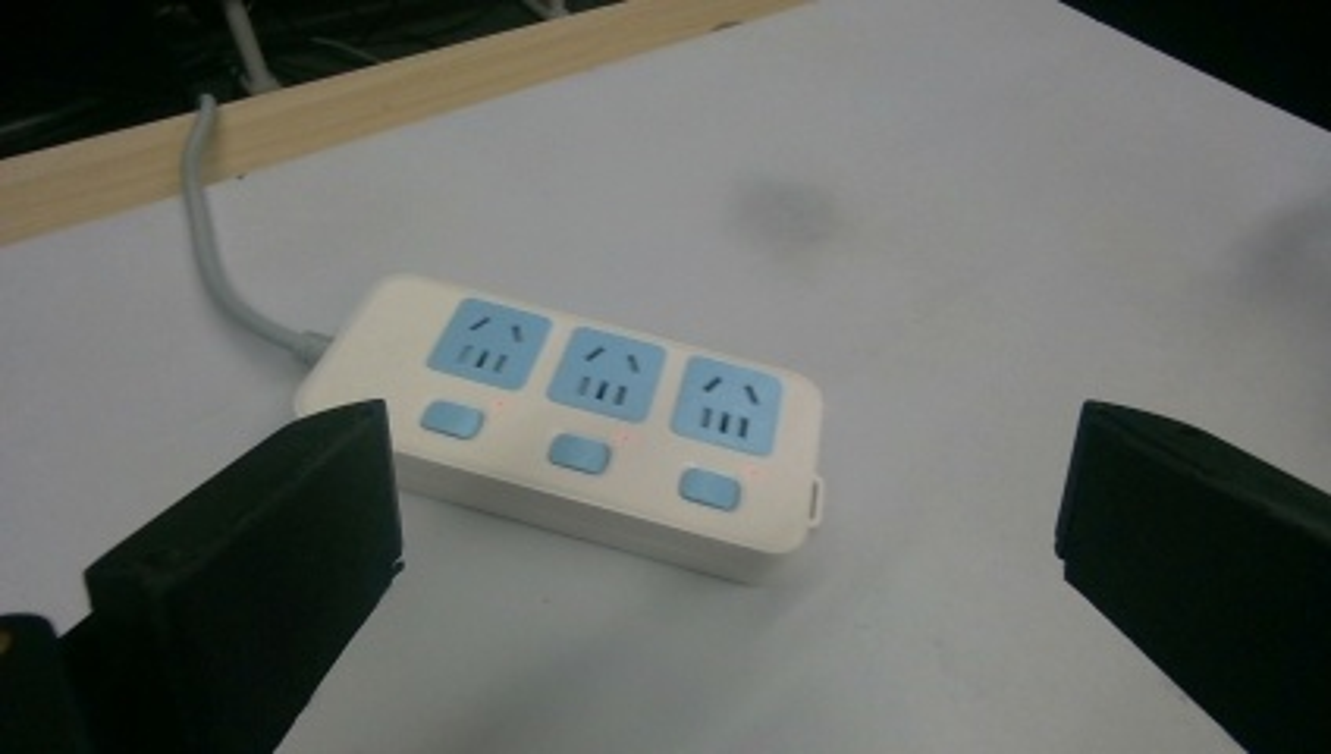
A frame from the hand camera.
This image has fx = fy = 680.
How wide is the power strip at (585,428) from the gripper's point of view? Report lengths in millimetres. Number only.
73

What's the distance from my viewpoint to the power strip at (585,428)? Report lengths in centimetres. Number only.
21.9

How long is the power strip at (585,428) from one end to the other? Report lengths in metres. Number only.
0.167

